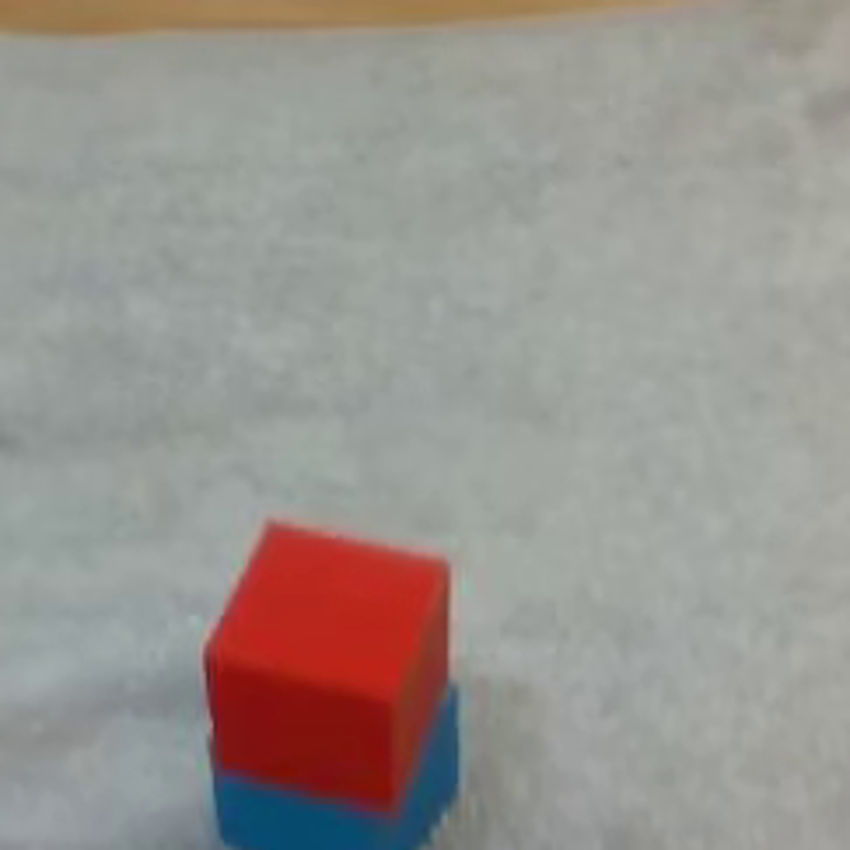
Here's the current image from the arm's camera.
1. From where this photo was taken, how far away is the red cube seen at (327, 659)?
approximately 41.8cm
